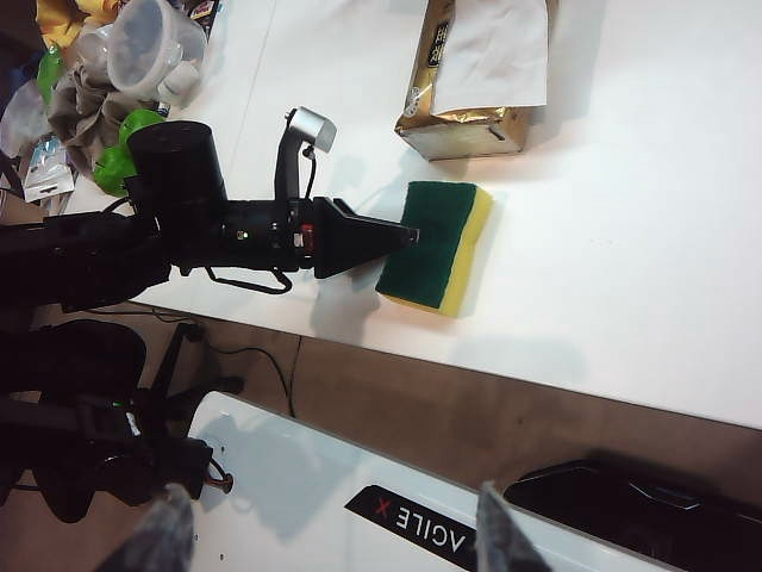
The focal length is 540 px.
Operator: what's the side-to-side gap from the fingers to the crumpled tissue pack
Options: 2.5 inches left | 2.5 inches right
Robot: 2.5 inches right
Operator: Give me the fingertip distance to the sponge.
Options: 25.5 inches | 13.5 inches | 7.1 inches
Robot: 13.5 inches
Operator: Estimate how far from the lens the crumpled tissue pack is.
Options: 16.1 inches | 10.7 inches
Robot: 16.1 inches
